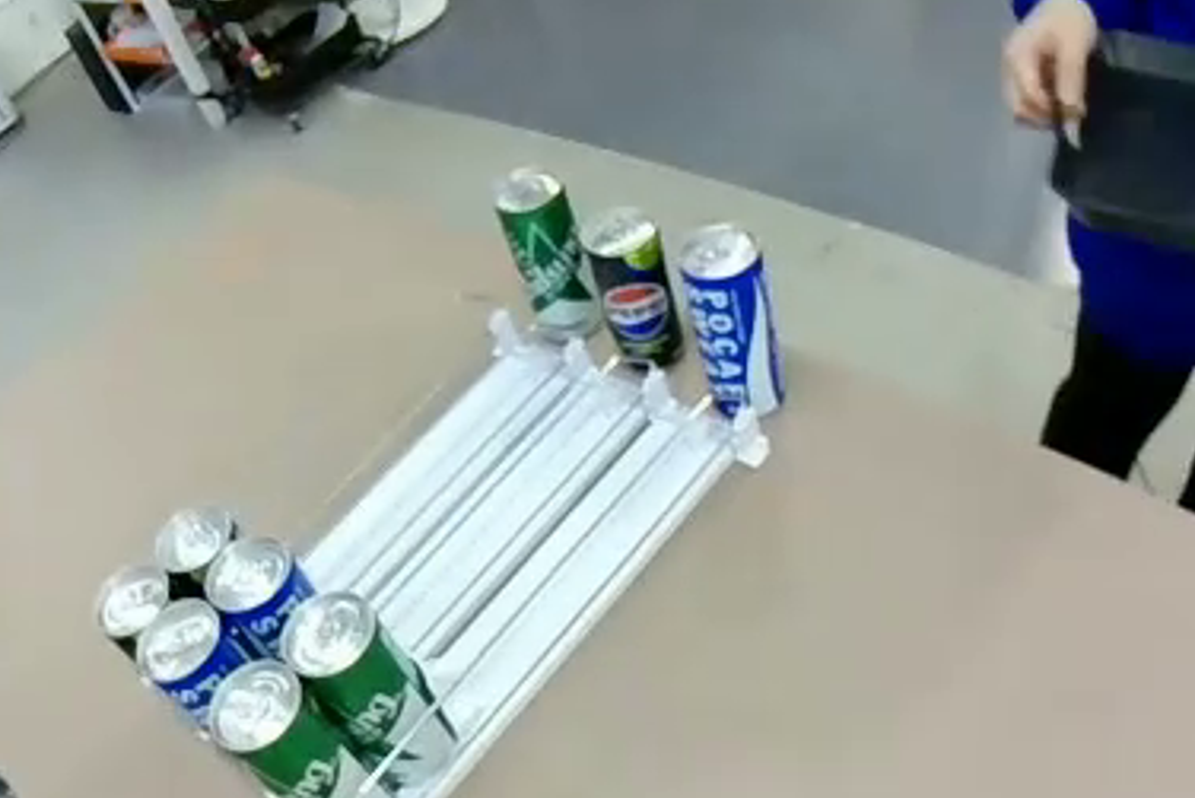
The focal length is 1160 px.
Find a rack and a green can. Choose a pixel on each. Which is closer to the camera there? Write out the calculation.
Rack: at (497, 538), depth ≈ 76.6 cm
Green can: at (341, 650), depth ≈ 57.0 cm
Depths: 57.0 < 76.6
Closer: green can
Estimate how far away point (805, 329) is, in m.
2.033
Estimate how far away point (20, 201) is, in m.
3.267
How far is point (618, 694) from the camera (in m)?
0.677
